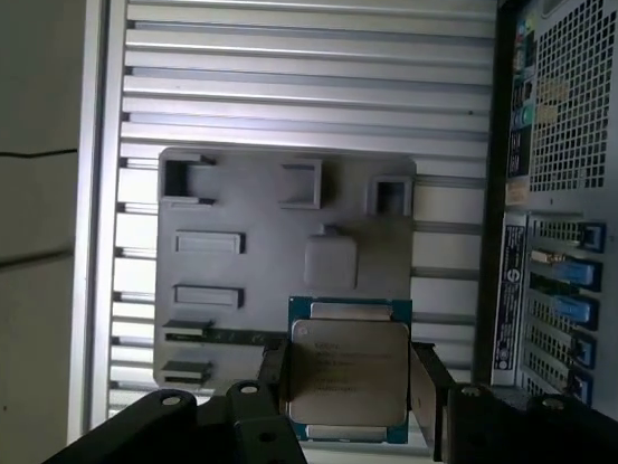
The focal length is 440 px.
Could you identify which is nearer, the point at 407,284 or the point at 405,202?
the point at 405,202

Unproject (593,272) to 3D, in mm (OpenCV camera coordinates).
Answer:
(150, 21, 229)

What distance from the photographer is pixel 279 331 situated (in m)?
0.380

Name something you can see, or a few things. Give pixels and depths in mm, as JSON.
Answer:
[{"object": "grey fixture plate", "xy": [281, 274], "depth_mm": 379}, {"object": "cpu", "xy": [349, 380], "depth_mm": 158}]

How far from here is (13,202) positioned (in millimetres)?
1220

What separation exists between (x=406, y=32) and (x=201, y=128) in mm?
192

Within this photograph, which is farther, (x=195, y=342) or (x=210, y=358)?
(x=210, y=358)

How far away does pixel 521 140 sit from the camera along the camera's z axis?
0.329 metres

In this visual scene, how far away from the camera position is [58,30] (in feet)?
3.949

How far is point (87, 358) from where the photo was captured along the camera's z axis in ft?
1.306

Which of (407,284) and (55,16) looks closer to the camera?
(407,284)

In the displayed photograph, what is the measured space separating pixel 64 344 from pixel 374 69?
123.3cm

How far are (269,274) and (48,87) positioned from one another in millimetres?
1159

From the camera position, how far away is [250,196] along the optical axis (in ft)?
1.233

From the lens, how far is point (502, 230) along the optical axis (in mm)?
356

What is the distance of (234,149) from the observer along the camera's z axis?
1.236 ft

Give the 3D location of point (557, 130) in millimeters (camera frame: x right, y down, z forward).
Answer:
(159, -65, 278)
